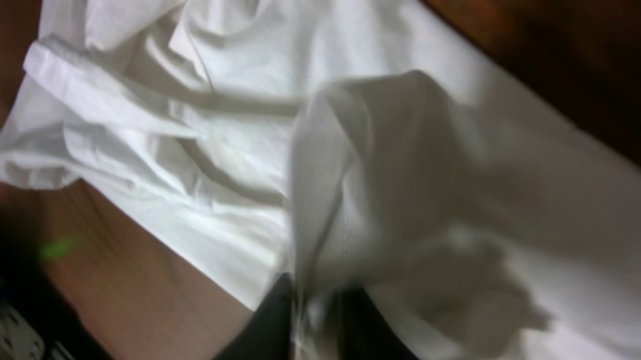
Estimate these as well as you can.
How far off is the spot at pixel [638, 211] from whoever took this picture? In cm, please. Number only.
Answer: 13.9
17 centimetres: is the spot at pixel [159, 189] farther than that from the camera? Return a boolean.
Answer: True
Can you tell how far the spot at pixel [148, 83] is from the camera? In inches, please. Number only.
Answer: 8.4
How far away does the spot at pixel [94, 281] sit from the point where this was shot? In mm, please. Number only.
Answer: 301
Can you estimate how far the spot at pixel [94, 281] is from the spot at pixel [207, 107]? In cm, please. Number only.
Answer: 22.3
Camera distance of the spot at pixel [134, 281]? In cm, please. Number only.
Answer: 27.9
